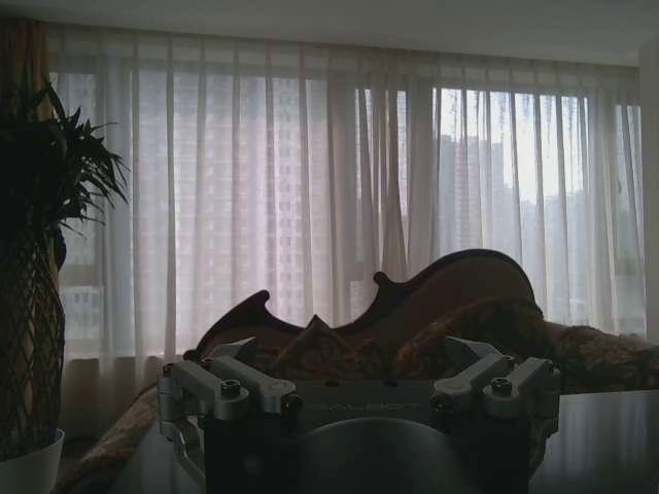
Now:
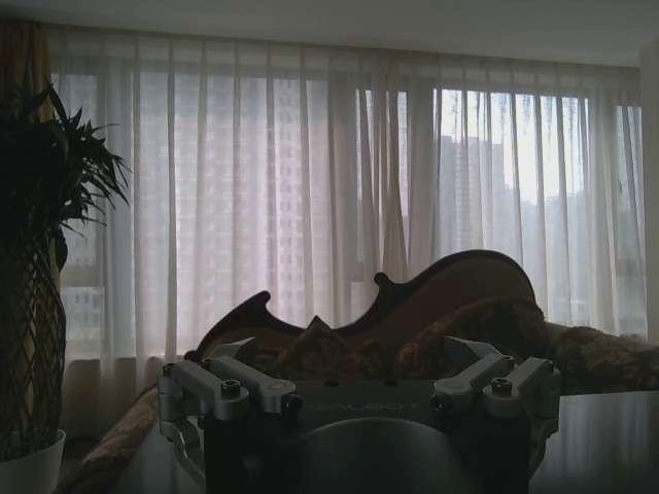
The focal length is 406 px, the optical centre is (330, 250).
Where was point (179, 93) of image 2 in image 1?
[178, 92]
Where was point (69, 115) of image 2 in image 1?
[68, 114]
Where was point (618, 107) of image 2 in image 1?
[617, 106]
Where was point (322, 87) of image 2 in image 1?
[322, 87]
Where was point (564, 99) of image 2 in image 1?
[564, 98]
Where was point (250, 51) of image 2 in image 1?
[249, 50]
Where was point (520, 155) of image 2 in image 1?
[519, 155]
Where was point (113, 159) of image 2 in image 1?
[112, 157]
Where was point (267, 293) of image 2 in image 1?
[266, 293]
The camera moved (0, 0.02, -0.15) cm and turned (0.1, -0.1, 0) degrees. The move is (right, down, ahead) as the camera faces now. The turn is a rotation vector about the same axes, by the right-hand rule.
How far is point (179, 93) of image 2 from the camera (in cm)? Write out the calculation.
Same point in image 1: (178, 92)
Lens distortion: small
Corrected for the turn = (178, 92) rotated by (-0.1, 0.1, 0) degrees = (179, 93)
Parallax in x = 179 − 179 = 0 px, too small to triangulate
Depth by eye ≈ 237.3 cm
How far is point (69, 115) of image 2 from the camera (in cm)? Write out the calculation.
Same point in image 1: (68, 114)
Lens distortion: small
Corrected for the turn = (68, 114) rotated by (-0.1, 0.1, 0) degrees = (69, 115)
Parallax in x = 69 − 69 = 0 px, too small to triangulate
Depth by eye ≈ 224.1 cm
